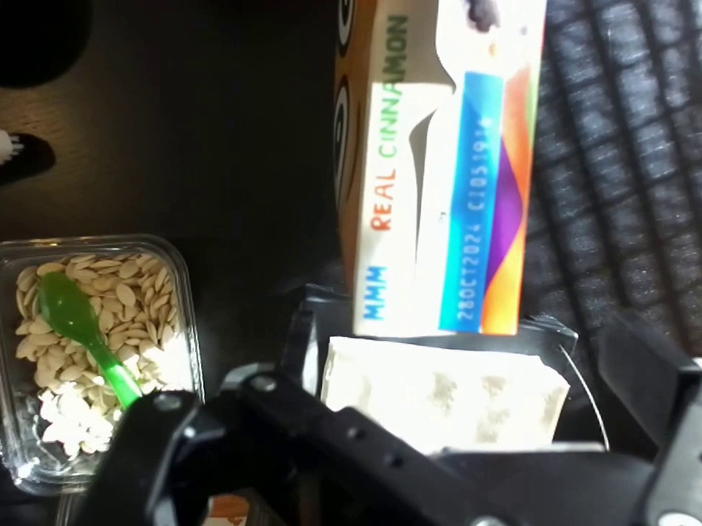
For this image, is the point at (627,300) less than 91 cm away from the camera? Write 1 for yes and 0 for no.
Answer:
1
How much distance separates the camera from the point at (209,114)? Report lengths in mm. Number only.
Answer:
414
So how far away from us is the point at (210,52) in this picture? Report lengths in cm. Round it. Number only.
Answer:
41
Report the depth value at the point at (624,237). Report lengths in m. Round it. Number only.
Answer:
0.44
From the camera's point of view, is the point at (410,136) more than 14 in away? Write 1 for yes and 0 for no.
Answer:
0
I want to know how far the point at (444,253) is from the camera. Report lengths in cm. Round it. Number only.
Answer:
15
